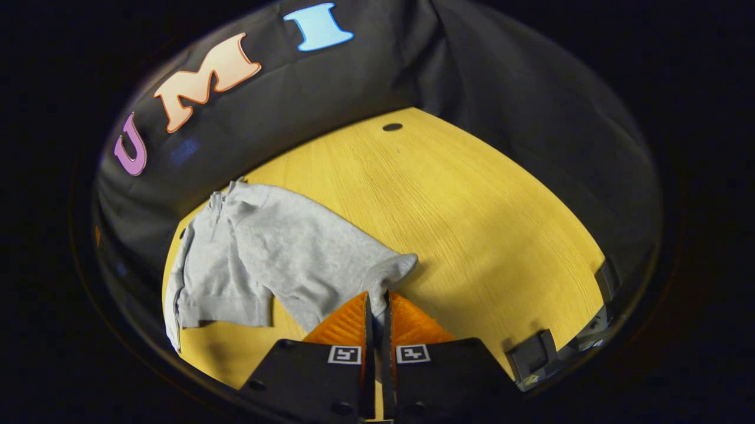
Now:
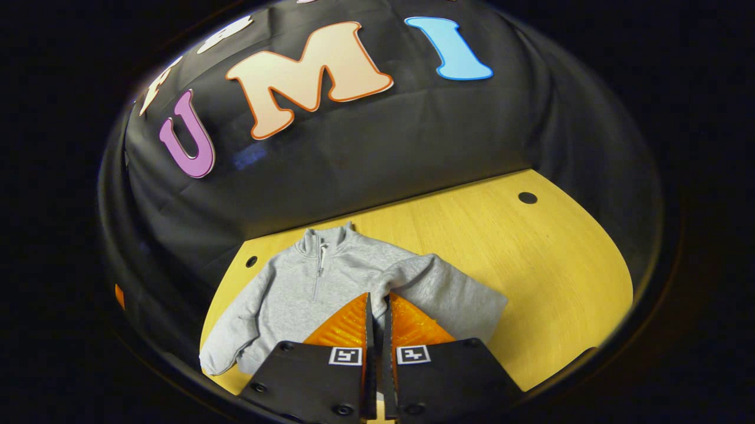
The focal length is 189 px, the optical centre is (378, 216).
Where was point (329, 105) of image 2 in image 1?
[215, 95]
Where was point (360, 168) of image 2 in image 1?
[242, 135]
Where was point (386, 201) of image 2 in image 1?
[268, 157]
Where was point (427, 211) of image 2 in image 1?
[296, 157]
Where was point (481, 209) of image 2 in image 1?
[339, 146]
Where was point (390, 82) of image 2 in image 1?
[258, 67]
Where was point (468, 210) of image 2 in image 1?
[328, 149]
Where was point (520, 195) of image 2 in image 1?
[385, 127]
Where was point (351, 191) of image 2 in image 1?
[240, 155]
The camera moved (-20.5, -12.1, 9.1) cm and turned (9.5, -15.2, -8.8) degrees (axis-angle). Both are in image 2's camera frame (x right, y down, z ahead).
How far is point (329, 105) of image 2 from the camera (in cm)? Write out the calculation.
Same point in image 1: (215, 95)
Lens distortion: too large to triangulate
Depth by eye ≈ 36.3 cm
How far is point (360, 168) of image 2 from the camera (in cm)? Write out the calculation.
Same point in image 1: (242, 135)
Lens distortion: too large to triangulate
Depth by eye ≈ 47.7 cm
